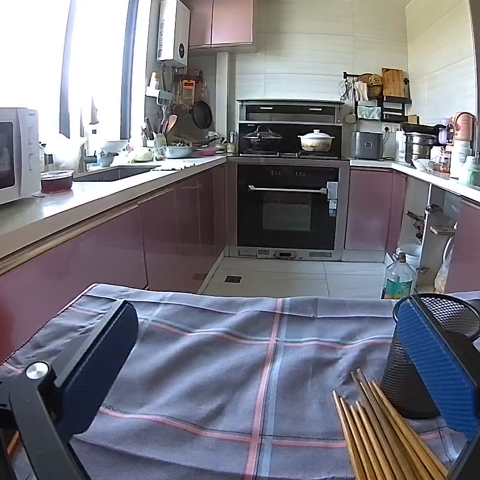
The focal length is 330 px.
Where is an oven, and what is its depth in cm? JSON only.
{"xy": [290, 212], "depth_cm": 242.6}
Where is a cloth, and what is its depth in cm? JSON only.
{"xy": [213, 444], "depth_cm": 21.4}
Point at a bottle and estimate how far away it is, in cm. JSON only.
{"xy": [401, 278], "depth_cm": 171.3}
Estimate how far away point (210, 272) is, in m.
2.118
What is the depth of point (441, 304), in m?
0.286
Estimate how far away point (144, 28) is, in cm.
200.5
